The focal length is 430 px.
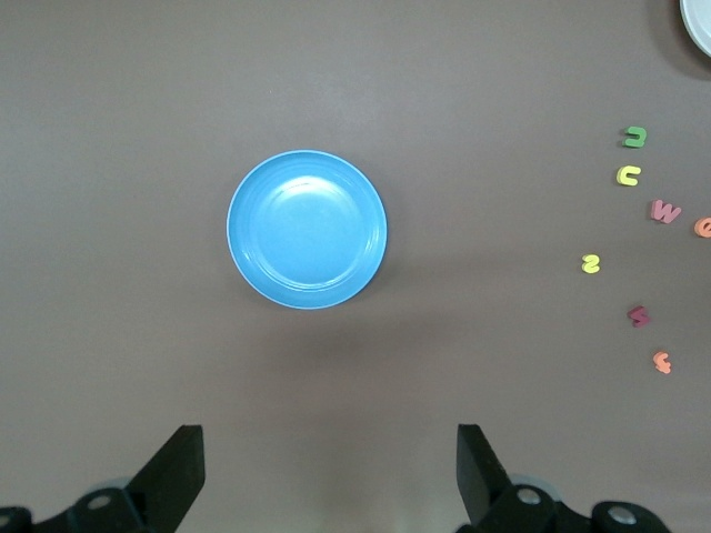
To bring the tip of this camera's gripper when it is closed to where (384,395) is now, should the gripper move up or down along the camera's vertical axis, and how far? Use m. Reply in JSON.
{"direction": "down", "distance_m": 0.112}

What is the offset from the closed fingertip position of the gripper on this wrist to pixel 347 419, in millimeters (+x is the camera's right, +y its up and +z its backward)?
(-6, -148, -446)

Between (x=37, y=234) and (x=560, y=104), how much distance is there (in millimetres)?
683

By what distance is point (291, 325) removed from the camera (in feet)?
1.906

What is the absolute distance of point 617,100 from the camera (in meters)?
0.527

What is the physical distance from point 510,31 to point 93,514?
0.586 m

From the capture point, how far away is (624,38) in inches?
20.17

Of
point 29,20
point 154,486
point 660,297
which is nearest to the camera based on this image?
point 154,486

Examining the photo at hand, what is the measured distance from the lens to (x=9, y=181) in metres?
0.536

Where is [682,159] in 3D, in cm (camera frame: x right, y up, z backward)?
(41.2, 14.3, -54.3)

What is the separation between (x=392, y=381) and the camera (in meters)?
0.599

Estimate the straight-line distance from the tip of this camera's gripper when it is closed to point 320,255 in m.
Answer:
0.399

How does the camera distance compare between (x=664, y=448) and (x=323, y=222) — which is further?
(x=664, y=448)

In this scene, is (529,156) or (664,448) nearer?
(529,156)

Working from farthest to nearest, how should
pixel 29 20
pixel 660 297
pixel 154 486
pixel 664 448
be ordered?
pixel 664 448 > pixel 660 297 > pixel 29 20 > pixel 154 486

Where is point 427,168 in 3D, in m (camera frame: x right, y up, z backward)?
(0.086, 0.130, -0.540)

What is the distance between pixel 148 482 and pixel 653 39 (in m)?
0.664

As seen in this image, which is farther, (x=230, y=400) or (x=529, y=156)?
(x=230, y=400)

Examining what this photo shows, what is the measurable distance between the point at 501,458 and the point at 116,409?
55.8 cm

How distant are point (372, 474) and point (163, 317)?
0.373m

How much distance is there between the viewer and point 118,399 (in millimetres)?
599

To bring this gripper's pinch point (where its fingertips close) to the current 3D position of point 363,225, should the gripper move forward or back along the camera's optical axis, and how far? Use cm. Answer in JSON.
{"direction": "forward", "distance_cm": 38.1}

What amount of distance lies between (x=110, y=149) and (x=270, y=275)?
0.252 meters

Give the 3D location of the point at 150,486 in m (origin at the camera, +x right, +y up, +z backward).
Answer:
(-0.056, -0.057, -0.114)

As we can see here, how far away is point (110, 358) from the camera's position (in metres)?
0.587

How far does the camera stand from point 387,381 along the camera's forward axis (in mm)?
599

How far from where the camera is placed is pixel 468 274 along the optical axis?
56.9cm
